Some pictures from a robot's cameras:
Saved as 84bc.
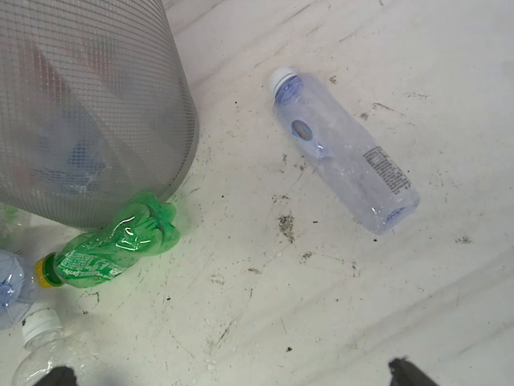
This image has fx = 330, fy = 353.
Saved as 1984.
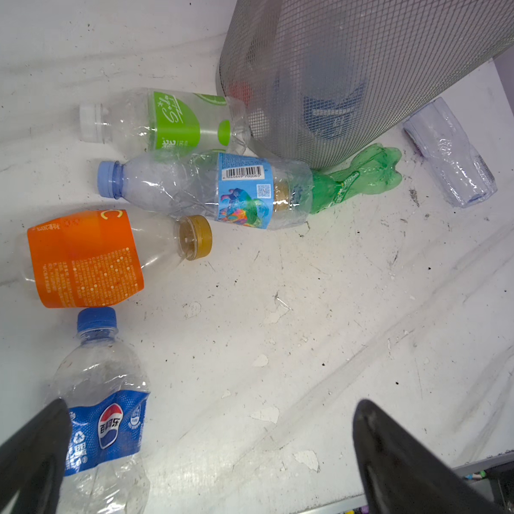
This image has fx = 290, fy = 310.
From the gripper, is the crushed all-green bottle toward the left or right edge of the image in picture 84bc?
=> Left.
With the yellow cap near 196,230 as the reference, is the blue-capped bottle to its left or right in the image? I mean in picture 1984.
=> Left.
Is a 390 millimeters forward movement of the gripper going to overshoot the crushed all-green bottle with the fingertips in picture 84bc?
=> Yes.
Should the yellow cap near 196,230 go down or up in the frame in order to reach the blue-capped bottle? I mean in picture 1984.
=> Down.
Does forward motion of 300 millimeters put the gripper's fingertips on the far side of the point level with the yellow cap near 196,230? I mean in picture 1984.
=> Yes.
